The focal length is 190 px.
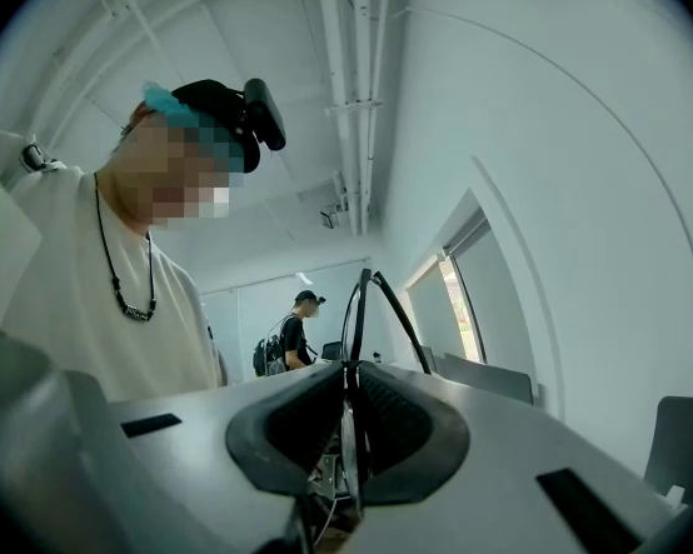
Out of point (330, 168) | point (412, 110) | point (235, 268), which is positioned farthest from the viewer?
point (235, 268)

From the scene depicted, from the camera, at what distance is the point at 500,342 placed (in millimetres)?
857

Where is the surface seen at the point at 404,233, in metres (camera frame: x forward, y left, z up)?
(1.806, -0.586, 0.441)

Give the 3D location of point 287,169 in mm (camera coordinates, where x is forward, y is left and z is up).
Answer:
(2272, 816, 1457)

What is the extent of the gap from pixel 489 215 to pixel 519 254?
0.204 m

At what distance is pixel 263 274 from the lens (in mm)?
2761

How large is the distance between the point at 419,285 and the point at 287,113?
242.8 cm

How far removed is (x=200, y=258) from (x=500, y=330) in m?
4.075

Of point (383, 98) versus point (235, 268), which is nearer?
point (383, 98)

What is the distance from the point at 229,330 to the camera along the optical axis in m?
2.555

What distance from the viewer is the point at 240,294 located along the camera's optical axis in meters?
2.702

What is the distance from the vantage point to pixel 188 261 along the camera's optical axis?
2.852 meters

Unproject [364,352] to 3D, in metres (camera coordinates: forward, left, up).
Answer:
(2.441, -0.242, -1.019)

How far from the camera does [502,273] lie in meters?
0.803

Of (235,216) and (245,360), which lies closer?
(245,360)

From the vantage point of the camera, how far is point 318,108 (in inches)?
60.85

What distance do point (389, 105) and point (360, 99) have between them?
0.344 meters

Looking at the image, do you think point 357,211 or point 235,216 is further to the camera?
point 235,216

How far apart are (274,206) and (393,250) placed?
2116 millimetres

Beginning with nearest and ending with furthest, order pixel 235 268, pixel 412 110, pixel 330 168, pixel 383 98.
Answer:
pixel 412 110
pixel 383 98
pixel 330 168
pixel 235 268

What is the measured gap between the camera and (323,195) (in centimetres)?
300.4

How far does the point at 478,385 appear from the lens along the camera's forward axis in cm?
76.4

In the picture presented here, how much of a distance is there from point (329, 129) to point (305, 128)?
0.894 ft
